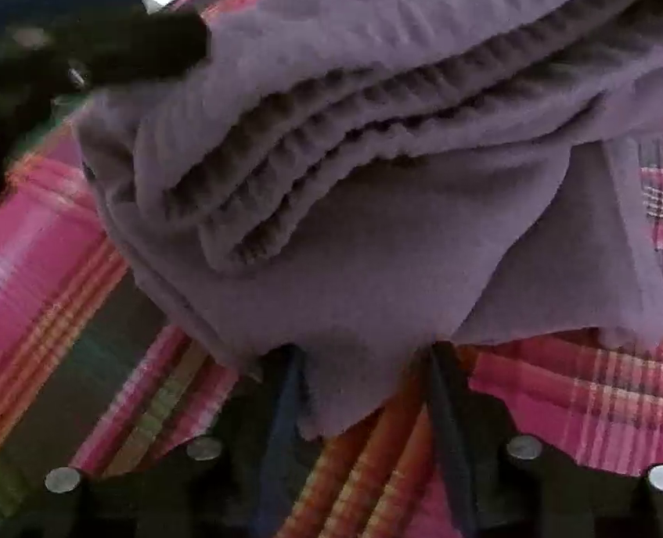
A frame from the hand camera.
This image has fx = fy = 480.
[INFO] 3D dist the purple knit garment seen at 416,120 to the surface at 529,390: 8.3 cm
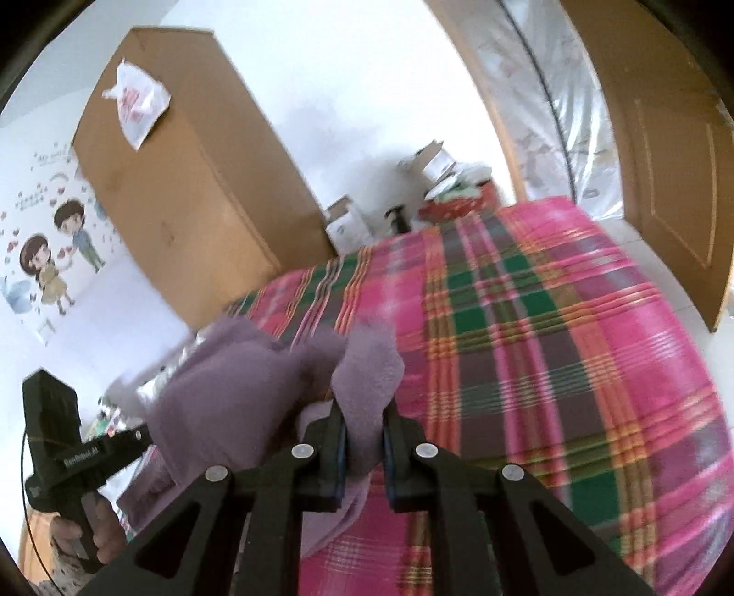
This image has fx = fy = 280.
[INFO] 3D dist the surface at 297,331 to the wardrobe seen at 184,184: 87.2 cm
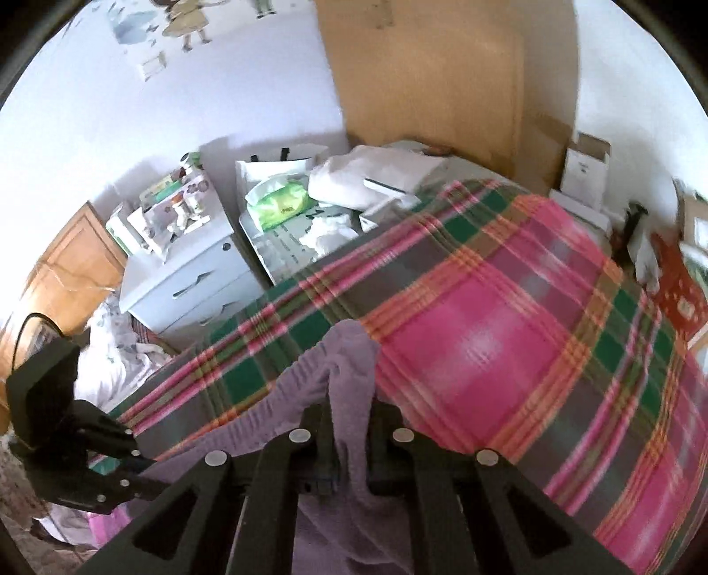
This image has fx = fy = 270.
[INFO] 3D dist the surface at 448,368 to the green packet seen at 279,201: 51.5 cm
